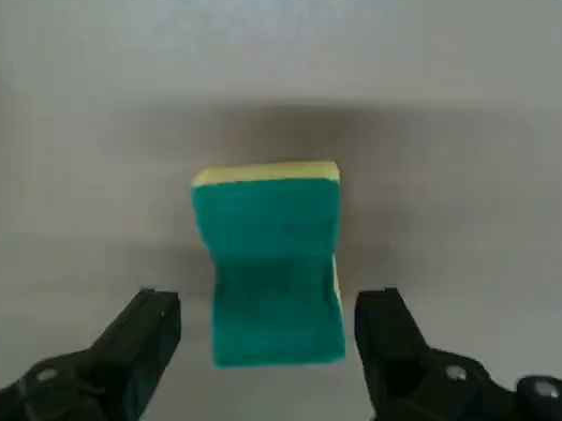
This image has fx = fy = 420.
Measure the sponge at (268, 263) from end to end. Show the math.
Physical size ~ 10.1 cm
Edges: (265, 165), (273, 365)
Size in pixels = sqrt((273 - 265)**2 + (365 - 165)**2) = 200 px
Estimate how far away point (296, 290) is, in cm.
20.2
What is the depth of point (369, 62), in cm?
20.1
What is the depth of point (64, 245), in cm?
22.1
